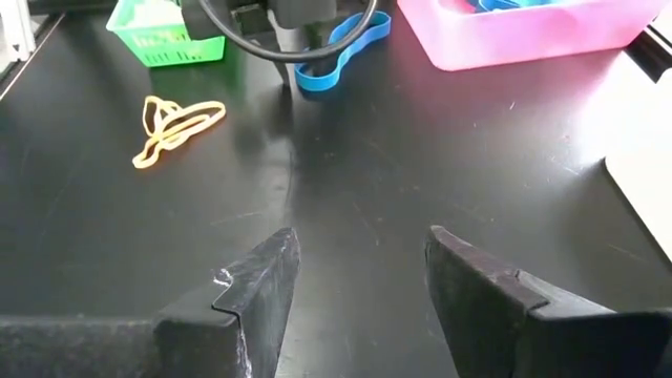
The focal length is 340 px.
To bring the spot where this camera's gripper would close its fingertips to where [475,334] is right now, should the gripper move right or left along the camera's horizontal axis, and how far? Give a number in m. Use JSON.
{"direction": "right", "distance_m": 0.021}

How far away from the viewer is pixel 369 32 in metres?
0.396

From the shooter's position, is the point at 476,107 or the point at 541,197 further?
the point at 476,107

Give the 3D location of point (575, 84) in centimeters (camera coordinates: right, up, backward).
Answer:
(25.1, 10.6, -35.1)

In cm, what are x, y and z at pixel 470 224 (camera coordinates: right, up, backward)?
(10.6, -2.9, -26.4)

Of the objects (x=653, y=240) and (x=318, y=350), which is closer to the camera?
(x=318, y=350)

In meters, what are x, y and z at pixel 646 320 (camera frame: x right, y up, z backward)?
(0.036, -0.016, -0.039)

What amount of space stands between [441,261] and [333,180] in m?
0.206

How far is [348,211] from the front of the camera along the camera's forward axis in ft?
0.899

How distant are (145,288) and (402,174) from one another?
21.6 centimetres

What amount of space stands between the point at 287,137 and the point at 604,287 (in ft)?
0.895

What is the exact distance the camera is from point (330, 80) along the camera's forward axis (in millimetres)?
354

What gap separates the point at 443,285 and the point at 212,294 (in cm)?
5.8

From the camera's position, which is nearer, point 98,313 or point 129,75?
point 98,313

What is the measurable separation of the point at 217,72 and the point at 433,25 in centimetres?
23.9

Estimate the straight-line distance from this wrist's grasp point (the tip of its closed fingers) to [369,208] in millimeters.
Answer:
167

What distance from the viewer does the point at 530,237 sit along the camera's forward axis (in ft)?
0.838

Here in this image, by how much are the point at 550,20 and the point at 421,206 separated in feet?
0.770

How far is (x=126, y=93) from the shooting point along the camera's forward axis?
0.369 meters

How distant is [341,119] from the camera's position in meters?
0.335

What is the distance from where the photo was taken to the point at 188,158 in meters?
0.312

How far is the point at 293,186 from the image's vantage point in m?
0.290

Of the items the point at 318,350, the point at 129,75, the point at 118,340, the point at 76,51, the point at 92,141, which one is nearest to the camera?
the point at 118,340

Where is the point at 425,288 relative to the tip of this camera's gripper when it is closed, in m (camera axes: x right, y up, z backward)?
(0.053, -0.052, -0.127)

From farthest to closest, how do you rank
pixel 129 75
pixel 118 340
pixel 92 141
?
pixel 129 75 > pixel 92 141 > pixel 118 340

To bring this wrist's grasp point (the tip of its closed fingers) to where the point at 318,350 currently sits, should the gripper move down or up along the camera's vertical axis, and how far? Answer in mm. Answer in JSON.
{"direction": "down", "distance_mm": 85}

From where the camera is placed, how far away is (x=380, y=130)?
0.324m
